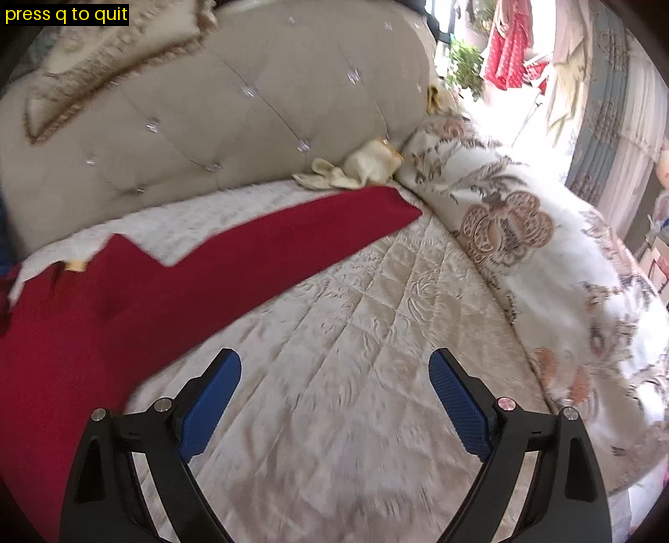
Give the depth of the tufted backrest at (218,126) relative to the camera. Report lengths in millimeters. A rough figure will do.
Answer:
Approximately 311 mm
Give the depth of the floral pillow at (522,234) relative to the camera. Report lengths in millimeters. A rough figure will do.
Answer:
Approximately 237 mm
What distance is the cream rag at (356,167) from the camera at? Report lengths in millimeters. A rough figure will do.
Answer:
Approximately 377 mm
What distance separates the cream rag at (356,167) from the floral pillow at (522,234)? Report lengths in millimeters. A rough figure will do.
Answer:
Approximately 263 mm
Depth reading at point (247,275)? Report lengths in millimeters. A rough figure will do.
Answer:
Approximately 223 mm
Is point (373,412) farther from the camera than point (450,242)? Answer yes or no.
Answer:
No
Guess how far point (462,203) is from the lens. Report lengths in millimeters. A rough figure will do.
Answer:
Approximately 313 mm
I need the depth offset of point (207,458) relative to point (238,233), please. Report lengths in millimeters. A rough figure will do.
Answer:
Approximately -113 mm
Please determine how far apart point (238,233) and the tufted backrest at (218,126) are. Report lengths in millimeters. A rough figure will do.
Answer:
Approximately 219 mm
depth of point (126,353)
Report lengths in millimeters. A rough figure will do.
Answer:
Approximately 153 mm
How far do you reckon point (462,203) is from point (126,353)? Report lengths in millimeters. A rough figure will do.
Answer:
Approximately 415 mm
